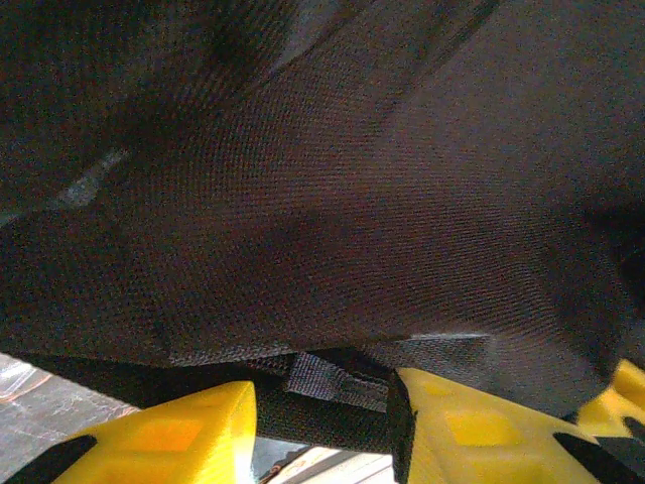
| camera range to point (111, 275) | 7.6 centimeters |
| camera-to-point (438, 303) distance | 9.9 centimeters |
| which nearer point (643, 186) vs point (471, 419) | Point (471, 419) |
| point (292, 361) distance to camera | 9.0 centimeters |
